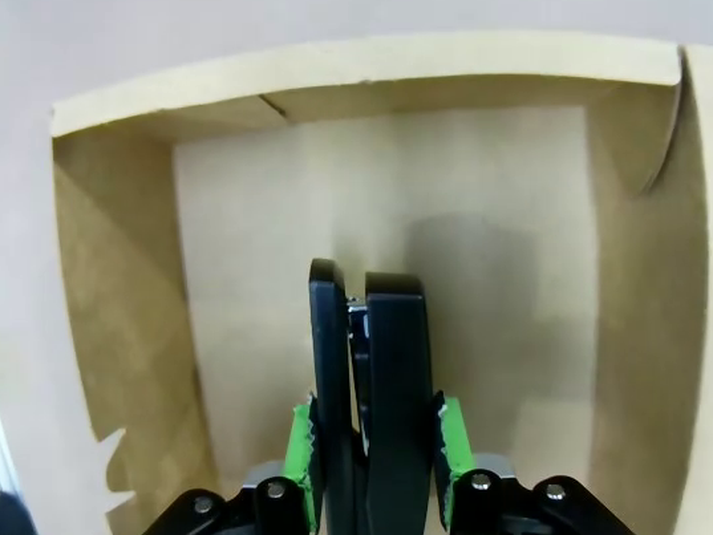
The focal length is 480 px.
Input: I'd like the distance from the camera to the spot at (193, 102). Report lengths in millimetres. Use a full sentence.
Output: The estimated depth of the spot at (193, 102) from the camera is 114 millimetres.
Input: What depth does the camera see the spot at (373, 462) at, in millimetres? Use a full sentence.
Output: In camera coordinates, the spot at (373, 462) has a depth of 141 millimetres.
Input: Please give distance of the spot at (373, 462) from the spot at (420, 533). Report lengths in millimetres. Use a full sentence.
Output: In the real scene, the spot at (373, 462) and the spot at (420, 533) are separated by 37 millimetres, point to point.
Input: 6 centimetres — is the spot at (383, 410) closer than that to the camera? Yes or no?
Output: No.
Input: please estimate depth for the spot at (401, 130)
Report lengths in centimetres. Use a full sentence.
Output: The camera is separated from the spot at (401, 130) by 20 centimetres.
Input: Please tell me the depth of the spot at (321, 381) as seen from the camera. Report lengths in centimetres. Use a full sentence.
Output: The spot at (321, 381) is at a depth of 14 centimetres.
